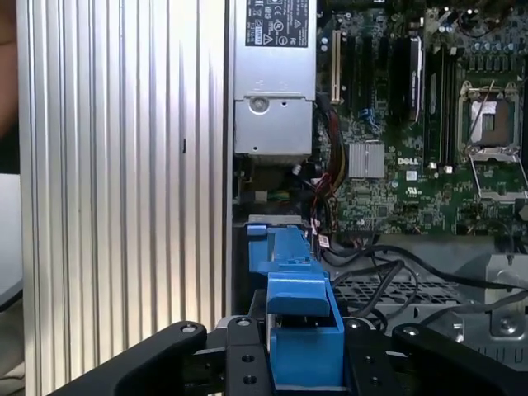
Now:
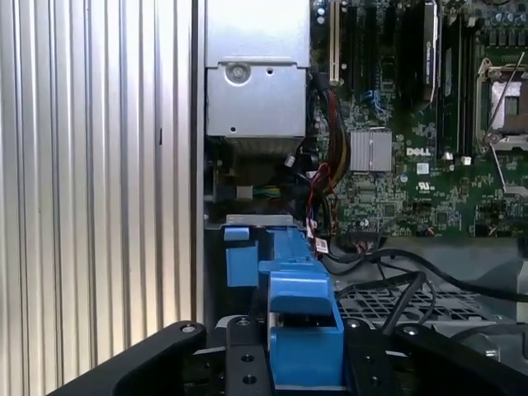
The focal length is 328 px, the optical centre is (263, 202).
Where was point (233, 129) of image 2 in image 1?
[255, 148]
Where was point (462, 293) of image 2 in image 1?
[445, 283]
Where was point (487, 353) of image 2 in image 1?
[455, 326]
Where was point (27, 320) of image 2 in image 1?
[69, 304]
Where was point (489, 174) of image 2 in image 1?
[469, 181]
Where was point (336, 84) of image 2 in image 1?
[337, 103]
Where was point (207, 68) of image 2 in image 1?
[235, 101]
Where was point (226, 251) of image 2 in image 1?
[249, 243]
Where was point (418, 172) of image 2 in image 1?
[407, 179]
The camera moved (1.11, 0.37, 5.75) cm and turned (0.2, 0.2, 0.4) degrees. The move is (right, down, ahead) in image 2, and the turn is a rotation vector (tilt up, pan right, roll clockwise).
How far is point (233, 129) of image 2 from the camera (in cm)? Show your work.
Match in image 1: (255, 148)
Lens distortion: small
Corrected for the turn = (255, 148) rotated by (-0.2, -0.2, -0.4) degrees = (253, 149)
Shift in x = 253 - 233 = 20 px
Pixels from centre = 253 - 263 = -10 px
Depth = (focal length × move right - pixels from centre × move ahead) / shift = (328 × 1.11 - (-10) × 5.75) / 20 = (364.08 - (-57.5)) / 20 = 421.58 / 20 = 21.1 cm
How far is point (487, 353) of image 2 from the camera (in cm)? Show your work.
Match in image 1: (455, 326)
Lens distortion: small
Corrected for the turn = (455, 326) rotated by (-0.2, -0.2, -0.4) degrees = (455, 326)
Shift in x = 455 - 487 = -32 px
Pixels from centre = 455 - 263 = 192 px
Depth = (focal length × move right - pixels from centre × move ahead) / shift = (328 × 1.11 - 192 × 5.75) / (-32) = (364.08 - 1104) / (-32) = -739.92 / (-32) = 23.1 cm
